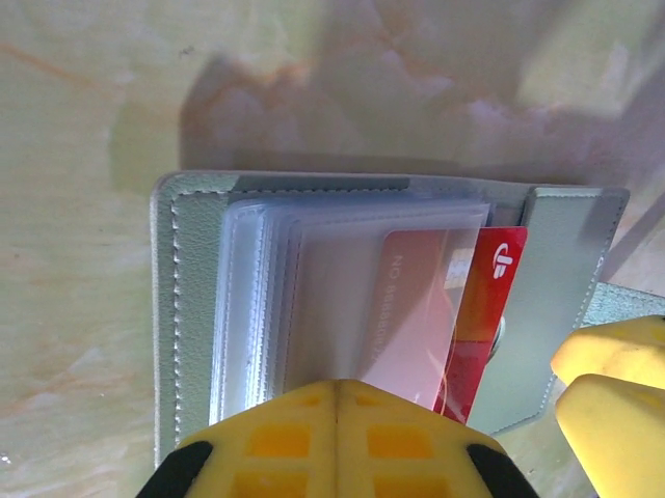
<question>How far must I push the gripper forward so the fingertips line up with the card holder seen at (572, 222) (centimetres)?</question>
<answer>5.8 centimetres</answer>
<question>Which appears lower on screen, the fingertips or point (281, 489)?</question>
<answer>point (281, 489)</answer>
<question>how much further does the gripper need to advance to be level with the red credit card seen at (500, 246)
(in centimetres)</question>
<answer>2.9 centimetres</answer>
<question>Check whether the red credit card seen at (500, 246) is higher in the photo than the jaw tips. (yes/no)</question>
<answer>yes</answer>
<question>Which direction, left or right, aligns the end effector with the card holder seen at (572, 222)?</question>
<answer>right</answer>
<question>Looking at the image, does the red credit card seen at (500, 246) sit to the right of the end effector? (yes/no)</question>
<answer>yes</answer>
